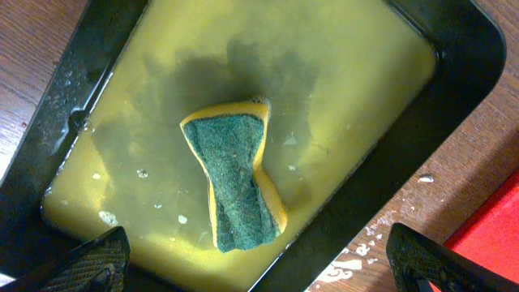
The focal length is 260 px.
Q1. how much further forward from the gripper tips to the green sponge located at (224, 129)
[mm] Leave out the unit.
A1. 65

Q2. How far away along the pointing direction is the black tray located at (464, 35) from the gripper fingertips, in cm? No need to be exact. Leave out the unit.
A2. 9

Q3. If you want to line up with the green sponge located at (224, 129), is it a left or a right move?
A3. left

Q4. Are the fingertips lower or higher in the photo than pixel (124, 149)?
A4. lower

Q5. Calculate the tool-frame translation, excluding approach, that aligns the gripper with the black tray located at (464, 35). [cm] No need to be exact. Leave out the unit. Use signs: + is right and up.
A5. 11, 6

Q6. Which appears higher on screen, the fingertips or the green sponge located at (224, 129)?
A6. the green sponge located at (224, 129)

